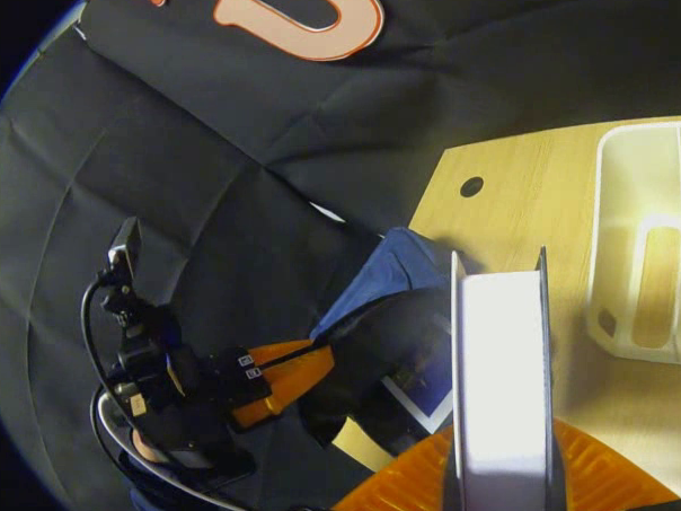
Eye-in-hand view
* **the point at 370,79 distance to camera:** 60 cm.
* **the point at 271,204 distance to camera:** 99 cm.
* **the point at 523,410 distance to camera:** 10 cm.
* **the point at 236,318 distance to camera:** 106 cm.
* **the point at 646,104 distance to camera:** 37 cm.
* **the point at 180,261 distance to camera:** 95 cm.
